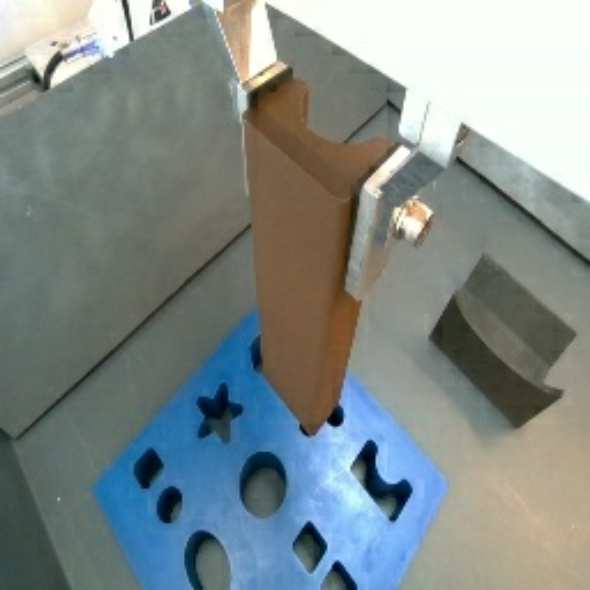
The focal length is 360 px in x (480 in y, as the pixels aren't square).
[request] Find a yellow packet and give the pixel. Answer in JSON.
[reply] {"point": null}
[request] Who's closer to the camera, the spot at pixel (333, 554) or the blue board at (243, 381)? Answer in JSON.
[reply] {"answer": "spot at pixel (333, 554)"}
